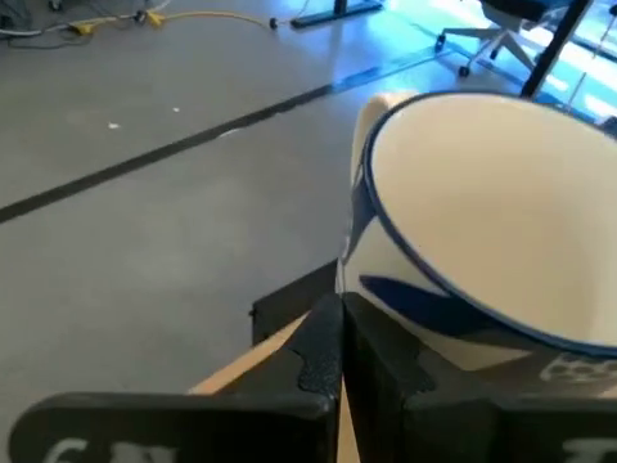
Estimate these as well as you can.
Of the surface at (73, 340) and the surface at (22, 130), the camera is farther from the surface at (22, 130).
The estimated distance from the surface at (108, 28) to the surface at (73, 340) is 1.87 meters.
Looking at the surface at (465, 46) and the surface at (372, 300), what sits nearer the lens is the surface at (372, 300).
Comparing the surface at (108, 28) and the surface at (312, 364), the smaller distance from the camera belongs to the surface at (312, 364).
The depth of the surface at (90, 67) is 2.02 meters.
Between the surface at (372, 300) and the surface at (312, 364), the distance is 0.04 meters.
